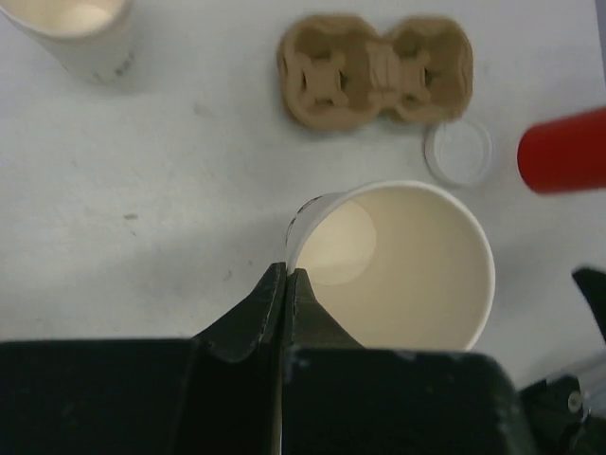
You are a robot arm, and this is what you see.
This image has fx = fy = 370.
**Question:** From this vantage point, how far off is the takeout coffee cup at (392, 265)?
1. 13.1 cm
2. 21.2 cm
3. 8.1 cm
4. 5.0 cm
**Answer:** 2

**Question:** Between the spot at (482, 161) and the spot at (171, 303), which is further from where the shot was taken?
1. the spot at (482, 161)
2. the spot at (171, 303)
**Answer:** 1

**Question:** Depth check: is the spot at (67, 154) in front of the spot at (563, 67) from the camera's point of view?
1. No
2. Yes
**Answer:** 2

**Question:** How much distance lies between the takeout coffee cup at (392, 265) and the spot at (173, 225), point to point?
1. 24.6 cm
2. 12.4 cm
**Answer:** 1

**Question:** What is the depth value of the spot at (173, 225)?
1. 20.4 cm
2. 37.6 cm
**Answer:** 2

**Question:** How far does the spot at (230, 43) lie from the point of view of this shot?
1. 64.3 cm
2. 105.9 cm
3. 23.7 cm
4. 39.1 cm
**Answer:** 4

